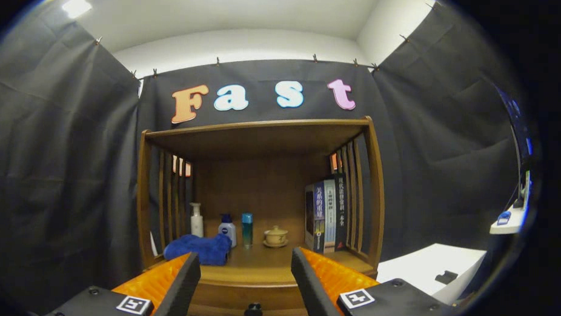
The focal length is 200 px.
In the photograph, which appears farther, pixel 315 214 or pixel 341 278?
pixel 315 214

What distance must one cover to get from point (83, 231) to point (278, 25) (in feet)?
11.721

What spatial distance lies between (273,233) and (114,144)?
1138 millimetres

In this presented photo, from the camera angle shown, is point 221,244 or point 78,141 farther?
point 78,141

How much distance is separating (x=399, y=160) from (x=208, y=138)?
1.432 meters

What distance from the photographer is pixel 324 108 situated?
142.7 cm

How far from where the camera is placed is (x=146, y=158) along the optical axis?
421 millimetres

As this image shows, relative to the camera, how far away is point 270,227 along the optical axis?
0.740 meters

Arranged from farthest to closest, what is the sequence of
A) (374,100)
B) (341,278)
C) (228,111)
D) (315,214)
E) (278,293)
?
(374,100) → (228,111) → (315,214) → (278,293) → (341,278)

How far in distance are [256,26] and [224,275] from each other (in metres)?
3.502

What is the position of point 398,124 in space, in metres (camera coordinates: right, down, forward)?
(1.014, -0.340, 1.441)

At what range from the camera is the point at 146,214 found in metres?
0.383

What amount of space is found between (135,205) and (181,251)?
862mm

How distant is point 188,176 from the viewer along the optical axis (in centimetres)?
72.7

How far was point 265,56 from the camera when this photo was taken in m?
1.758

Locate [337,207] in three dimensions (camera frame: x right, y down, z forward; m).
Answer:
(0.184, 0.170, 0.587)

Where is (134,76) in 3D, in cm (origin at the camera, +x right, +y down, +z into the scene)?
(-130.2, -94.0, 134.4)

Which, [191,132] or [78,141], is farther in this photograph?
[78,141]

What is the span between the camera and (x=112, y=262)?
0.628 metres

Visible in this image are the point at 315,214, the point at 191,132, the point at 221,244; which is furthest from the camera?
the point at 315,214

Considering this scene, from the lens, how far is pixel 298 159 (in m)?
0.813

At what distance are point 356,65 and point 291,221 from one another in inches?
71.15

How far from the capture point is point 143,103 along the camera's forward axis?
1.318 metres
